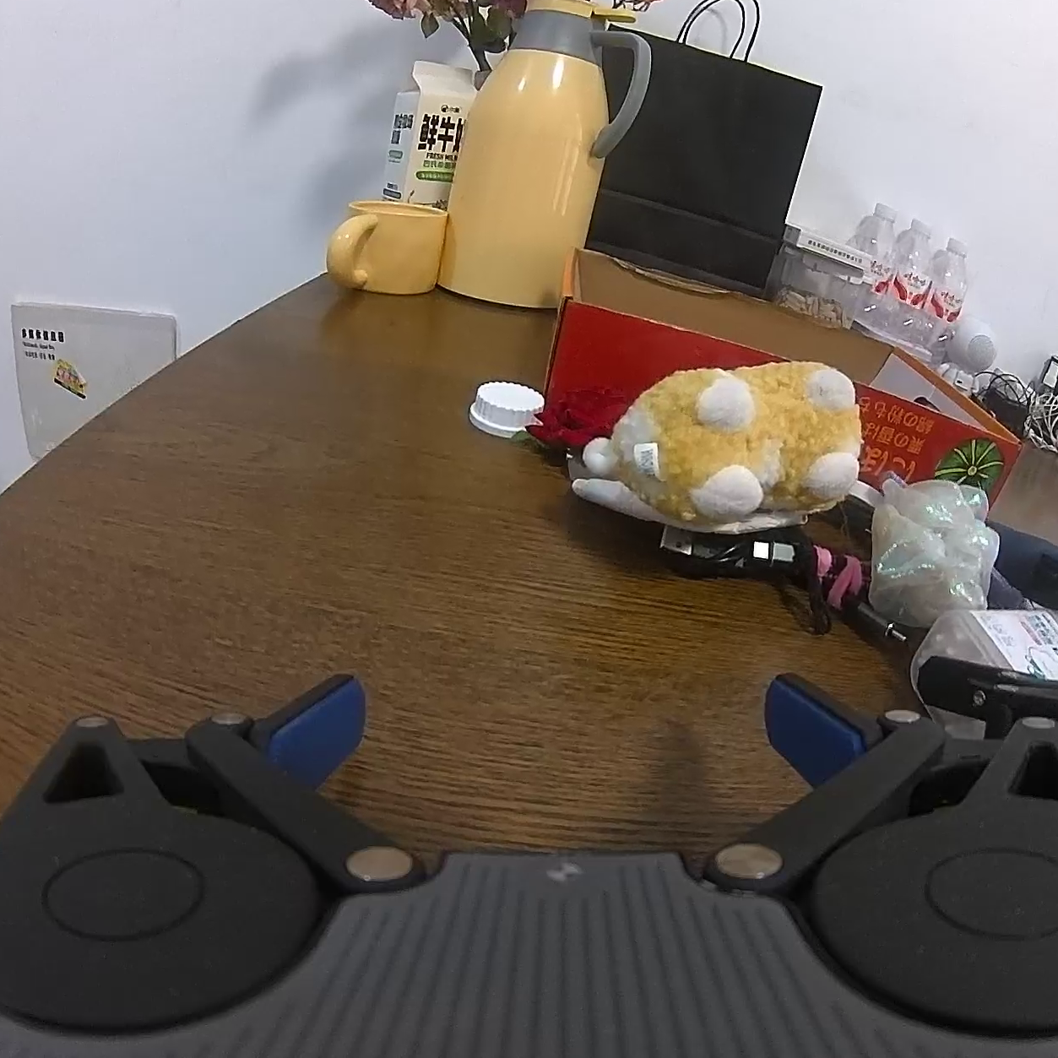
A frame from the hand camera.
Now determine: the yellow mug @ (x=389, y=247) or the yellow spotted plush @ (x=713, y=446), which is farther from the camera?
the yellow mug
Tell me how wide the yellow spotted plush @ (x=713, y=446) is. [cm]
5.1 cm
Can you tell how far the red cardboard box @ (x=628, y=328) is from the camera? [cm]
32.5 cm
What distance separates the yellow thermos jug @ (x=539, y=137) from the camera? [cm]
47.8 cm
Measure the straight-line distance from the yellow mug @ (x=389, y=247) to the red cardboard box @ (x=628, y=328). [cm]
29.6 cm
